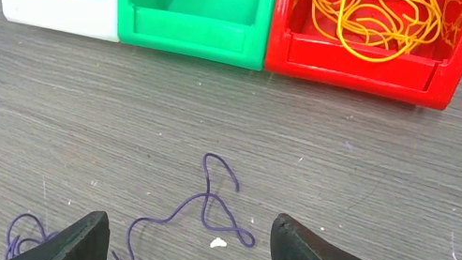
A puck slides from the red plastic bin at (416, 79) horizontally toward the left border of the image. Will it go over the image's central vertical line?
Yes
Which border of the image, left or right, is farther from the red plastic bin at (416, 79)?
Left
